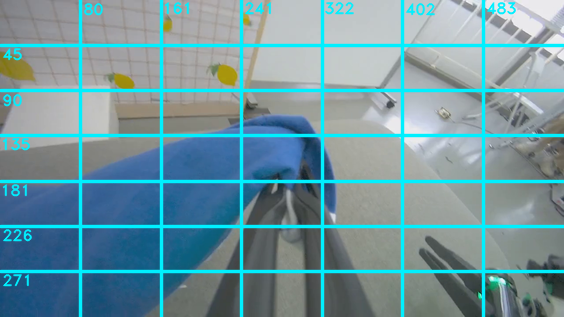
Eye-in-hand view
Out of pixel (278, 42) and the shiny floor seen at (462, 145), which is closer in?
pixel (278, 42)
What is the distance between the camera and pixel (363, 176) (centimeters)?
approximately 42.3 cm
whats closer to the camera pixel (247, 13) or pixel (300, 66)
pixel (247, 13)
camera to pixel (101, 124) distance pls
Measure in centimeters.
approximately 55.3 cm
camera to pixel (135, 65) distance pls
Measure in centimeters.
approximately 64.1 cm
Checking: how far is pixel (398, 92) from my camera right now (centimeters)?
approximately 197.5 cm
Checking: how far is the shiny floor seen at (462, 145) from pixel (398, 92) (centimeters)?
approximately 68.8 cm
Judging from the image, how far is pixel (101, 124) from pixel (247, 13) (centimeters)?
approximately 53.7 cm
